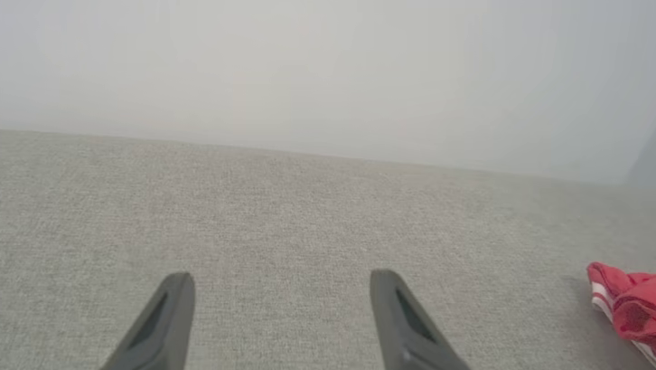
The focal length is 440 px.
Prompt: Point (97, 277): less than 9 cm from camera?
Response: nope

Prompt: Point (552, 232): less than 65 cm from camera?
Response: yep

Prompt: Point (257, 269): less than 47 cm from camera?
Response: yep

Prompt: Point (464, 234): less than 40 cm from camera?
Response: yep

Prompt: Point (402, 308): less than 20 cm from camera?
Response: yep

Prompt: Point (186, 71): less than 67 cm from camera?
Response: yep

